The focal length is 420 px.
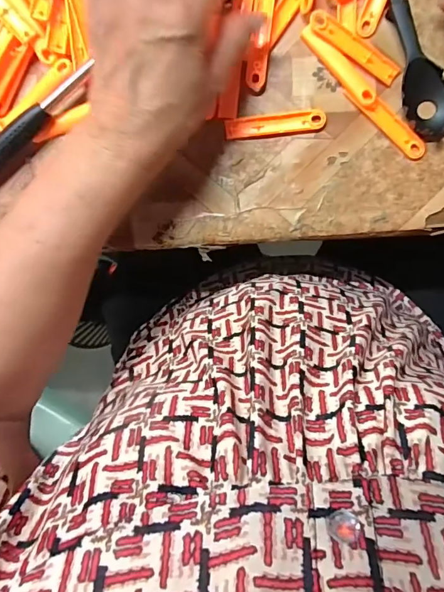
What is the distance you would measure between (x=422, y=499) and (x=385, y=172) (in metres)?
0.224

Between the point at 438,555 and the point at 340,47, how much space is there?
12.33 inches

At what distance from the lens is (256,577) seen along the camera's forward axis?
6.56 inches

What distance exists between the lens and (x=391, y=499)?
7.38 inches

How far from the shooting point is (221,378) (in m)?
0.261

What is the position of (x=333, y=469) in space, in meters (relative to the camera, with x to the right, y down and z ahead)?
(0.054, 0.081, 0.200)

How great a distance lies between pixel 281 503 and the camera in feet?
0.623

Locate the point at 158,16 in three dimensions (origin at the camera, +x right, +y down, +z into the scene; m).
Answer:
(-0.035, -0.160, 0.231)

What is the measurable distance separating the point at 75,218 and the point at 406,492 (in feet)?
0.749

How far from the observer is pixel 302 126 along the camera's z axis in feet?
1.007

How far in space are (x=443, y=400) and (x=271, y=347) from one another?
11.0 cm

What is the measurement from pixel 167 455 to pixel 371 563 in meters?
0.101

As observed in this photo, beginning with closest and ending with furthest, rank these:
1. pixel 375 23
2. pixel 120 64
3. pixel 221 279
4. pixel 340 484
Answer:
pixel 340 484, pixel 120 64, pixel 375 23, pixel 221 279

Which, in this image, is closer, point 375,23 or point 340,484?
point 340,484

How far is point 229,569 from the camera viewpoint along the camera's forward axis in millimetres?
173

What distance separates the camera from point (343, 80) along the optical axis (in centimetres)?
29.6

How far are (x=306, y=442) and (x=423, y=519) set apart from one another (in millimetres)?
61

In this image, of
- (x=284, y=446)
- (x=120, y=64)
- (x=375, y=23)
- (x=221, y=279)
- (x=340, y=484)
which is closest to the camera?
(x=340, y=484)

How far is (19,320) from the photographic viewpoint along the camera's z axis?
0.271 meters

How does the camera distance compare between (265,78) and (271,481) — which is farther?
(265,78)

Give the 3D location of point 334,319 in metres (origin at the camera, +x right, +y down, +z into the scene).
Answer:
(0.088, 0.017, 0.318)

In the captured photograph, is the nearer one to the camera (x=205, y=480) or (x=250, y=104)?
(x=205, y=480)

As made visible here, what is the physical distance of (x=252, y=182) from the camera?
0.319m
